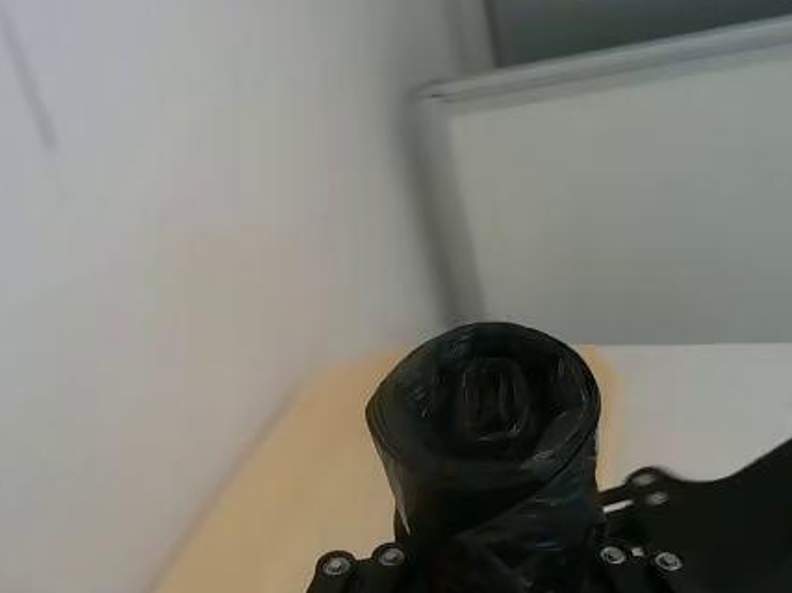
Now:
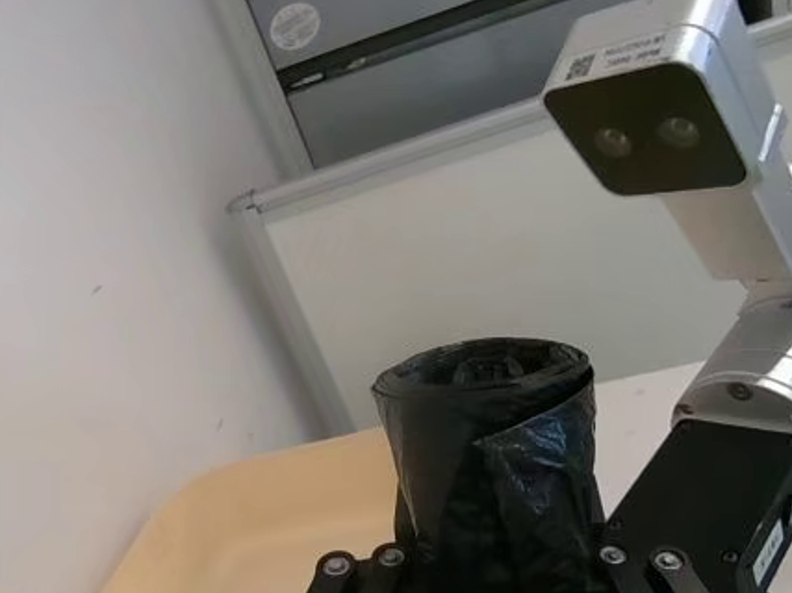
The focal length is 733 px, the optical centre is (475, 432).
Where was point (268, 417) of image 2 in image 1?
[411, 310]
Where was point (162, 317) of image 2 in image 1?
[337, 196]
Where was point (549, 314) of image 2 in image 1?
[712, 254]
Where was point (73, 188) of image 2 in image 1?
[280, 54]
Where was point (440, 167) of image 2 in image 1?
[634, 82]
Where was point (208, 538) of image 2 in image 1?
[350, 417]
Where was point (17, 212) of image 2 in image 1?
[231, 73]
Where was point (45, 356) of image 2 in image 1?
[237, 220]
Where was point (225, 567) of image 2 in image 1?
[361, 448]
